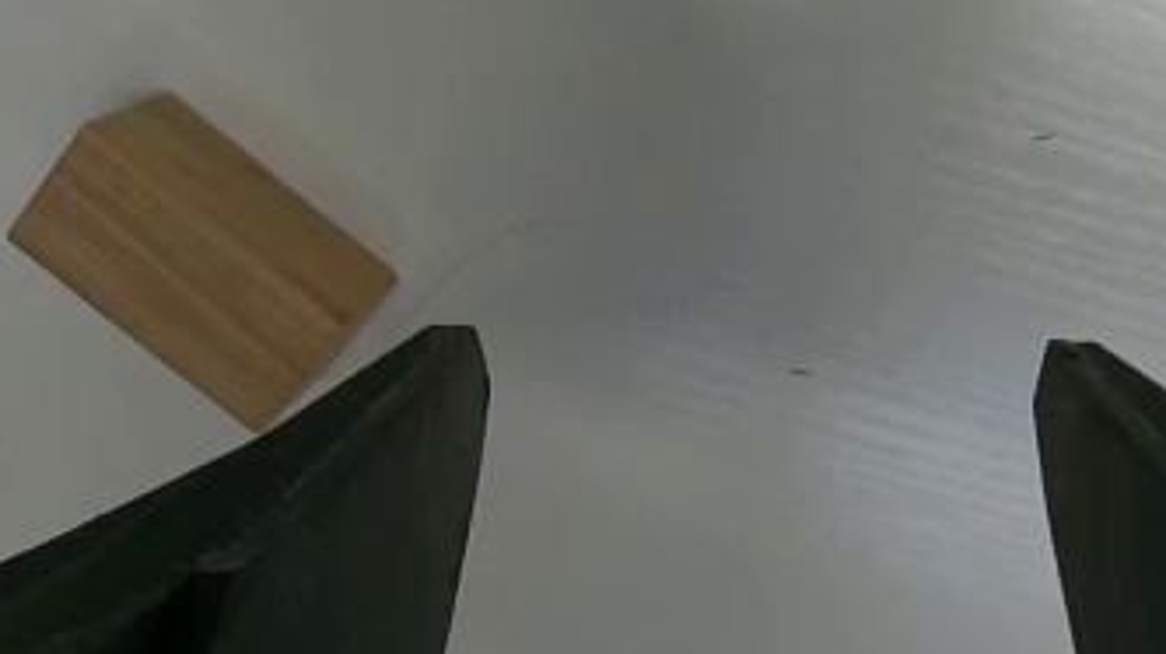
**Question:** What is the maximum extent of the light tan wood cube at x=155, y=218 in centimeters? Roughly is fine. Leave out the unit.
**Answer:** 6

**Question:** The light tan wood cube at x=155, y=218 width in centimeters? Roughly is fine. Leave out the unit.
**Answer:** 4

